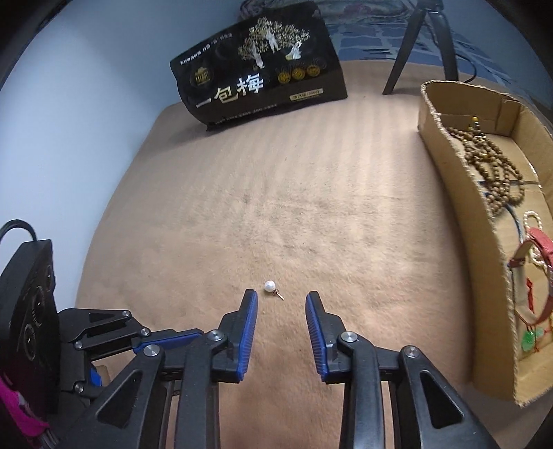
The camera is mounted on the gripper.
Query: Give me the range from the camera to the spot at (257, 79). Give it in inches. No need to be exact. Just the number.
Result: 9
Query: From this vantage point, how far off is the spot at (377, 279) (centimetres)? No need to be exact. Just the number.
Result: 14
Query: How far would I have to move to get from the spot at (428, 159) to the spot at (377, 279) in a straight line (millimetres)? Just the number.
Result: 132
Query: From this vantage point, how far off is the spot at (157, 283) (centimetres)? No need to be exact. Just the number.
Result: 22
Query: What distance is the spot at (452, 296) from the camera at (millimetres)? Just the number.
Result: 111
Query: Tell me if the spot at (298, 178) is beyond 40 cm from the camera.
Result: No
